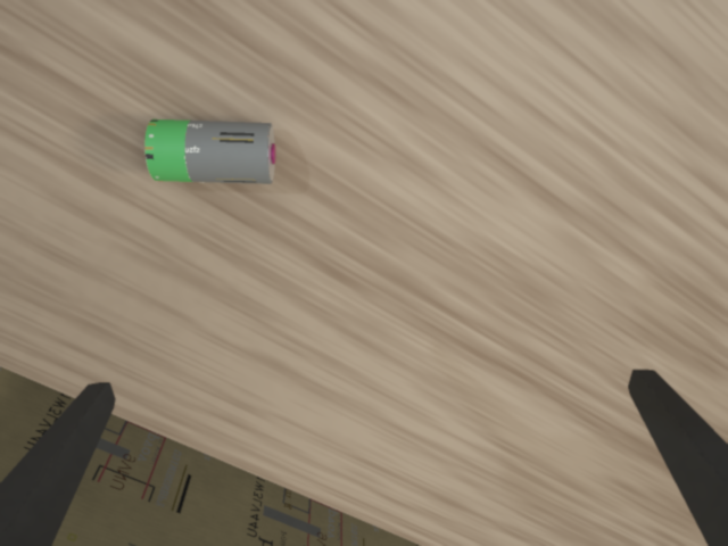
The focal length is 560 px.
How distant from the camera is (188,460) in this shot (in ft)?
2.454

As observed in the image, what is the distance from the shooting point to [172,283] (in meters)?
0.285

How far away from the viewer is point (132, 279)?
0.283m

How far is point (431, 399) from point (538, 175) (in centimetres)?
14.3

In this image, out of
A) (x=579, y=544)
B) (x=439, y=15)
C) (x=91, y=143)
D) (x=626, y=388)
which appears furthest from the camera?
(x=579, y=544)

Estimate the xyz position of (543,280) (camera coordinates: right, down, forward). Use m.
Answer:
(0.094, 0.004, 0.292)

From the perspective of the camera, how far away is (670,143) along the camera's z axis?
25.9cm

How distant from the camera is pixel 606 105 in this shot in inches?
9.83

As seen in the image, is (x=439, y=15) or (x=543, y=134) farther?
(x=543, y=134)

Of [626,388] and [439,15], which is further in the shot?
[626,388]

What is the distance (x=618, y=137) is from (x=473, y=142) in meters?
0.067

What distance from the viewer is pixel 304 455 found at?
345mm

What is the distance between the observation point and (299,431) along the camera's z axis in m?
0.336

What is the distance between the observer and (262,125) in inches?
9.19

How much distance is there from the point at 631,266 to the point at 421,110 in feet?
0.456

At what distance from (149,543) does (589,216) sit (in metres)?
0.602

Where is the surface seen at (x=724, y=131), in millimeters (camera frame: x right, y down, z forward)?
(166, -65, 257)
